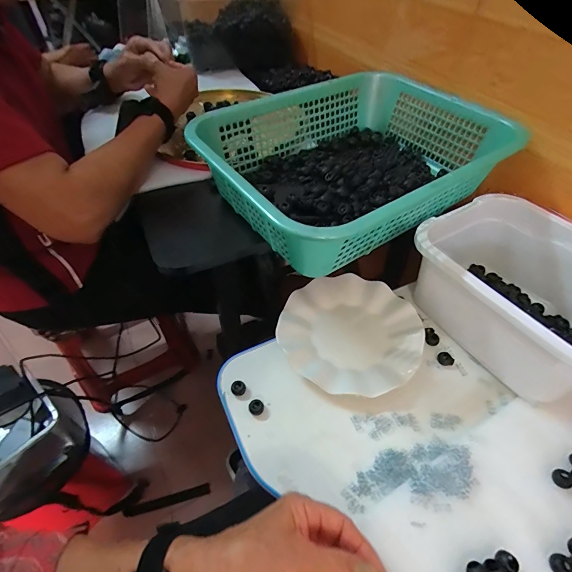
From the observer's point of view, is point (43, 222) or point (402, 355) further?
point (43, 222)

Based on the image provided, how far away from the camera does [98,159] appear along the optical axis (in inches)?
18.94

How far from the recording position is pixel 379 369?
44.4 centimetres

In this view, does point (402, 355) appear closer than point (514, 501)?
No

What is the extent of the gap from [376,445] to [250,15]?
0.936 m

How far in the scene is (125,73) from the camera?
2.184 feet

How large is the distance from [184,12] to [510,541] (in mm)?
1195

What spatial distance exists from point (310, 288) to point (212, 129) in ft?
0.859

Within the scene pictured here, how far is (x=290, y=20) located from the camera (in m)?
0.841

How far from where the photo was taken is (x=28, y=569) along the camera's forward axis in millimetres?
271

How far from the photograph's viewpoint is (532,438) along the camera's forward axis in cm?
38.3

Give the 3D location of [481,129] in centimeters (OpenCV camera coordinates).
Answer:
(28.5, -22.9, 51.2)

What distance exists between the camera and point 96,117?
27.69 inches

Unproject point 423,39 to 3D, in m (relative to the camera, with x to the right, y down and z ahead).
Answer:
(0.344, -0.618, 0.880)

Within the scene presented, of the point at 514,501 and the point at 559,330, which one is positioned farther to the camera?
the point at 559,330

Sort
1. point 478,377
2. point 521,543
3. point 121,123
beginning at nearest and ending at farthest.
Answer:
1. point 521,543
2. point 478,377
3. point 121,123

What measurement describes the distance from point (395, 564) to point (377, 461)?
87 mm

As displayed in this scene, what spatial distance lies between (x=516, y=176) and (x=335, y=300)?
334 millimetres

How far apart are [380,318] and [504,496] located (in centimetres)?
23.2

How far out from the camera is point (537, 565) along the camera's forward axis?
311 mm

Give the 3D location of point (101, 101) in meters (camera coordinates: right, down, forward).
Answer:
(-0.378, -0.377, 0.718)

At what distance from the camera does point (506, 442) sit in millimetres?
382

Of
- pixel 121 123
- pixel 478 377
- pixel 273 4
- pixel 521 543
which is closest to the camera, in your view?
pixel 521 543
